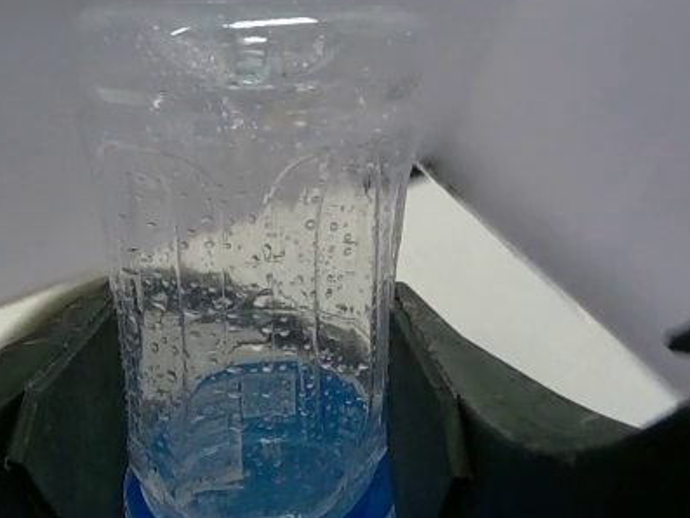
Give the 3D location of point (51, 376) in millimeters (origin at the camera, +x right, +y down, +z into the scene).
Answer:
(-39, 16, 88)

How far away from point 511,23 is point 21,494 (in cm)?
89.0

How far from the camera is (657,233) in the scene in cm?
82.5

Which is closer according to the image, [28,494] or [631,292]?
[28,494]

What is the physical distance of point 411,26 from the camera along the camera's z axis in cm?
74.6

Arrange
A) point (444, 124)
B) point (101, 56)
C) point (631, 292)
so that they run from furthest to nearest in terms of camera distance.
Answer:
1. point (444, 124)
2. point (631, 292)
3. point (101, 56)

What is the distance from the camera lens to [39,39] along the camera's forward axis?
46.9 centimetres

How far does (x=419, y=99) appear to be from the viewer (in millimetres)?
873

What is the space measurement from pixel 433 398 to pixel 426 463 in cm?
1.3

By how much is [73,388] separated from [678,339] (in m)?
0.49

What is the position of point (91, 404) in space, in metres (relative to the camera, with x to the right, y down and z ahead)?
(-0.040, 0.023, 0.105)

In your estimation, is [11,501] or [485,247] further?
[485,247]

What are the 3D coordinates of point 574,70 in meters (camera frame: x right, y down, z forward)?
(0.274, -0.226, 0.829)

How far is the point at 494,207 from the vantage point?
0.99m

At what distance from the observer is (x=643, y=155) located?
805 mm

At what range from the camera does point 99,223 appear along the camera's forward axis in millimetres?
647

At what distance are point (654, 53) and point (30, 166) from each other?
652 millimetres

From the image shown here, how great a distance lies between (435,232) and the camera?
89.9cm

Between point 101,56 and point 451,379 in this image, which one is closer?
point 451,379

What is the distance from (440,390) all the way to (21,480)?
0.05m

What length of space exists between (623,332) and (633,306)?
0.135ft

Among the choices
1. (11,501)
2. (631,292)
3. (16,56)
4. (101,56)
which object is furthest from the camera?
(631,292)

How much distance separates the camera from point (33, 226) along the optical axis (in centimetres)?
59.5
